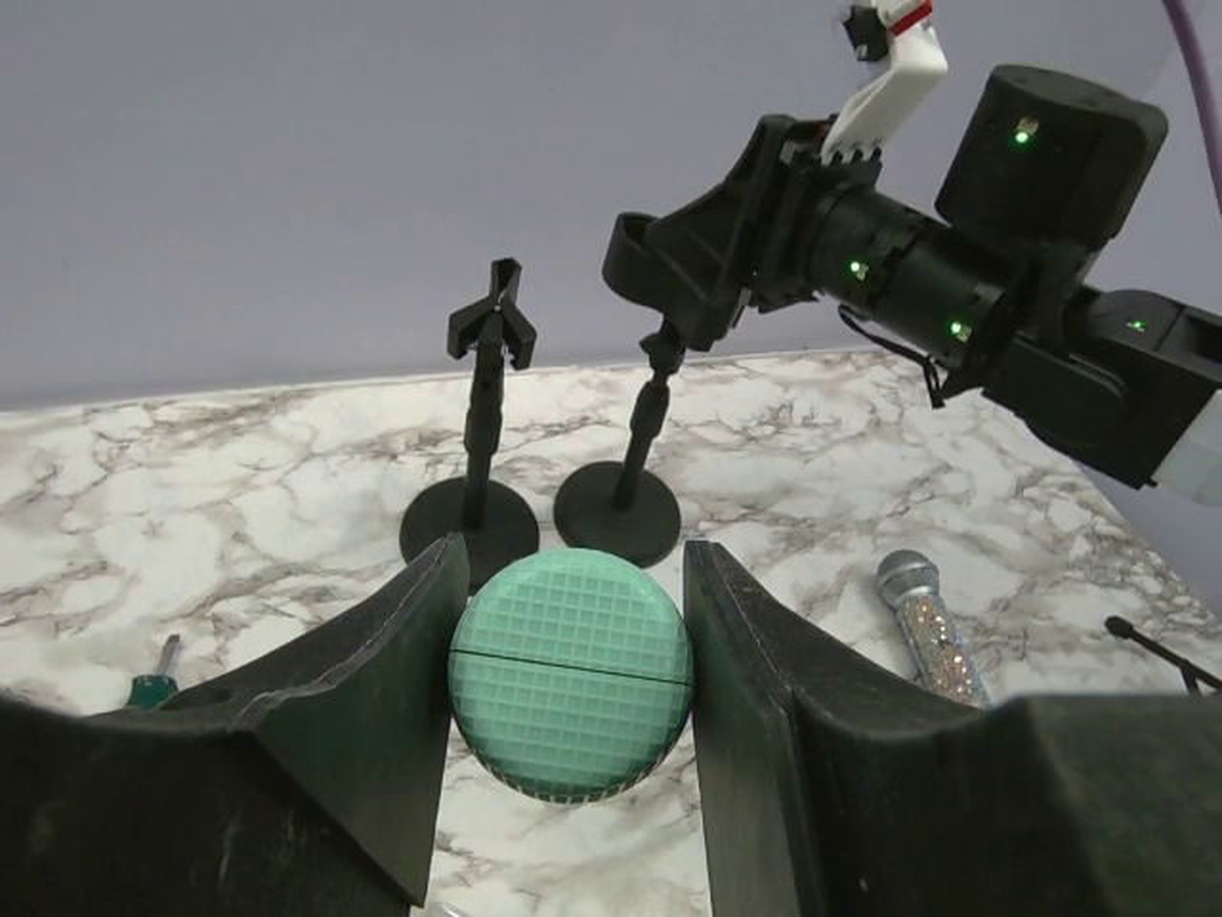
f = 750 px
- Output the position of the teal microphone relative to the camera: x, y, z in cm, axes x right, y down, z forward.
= (-0.7, 2.7, 11.0)
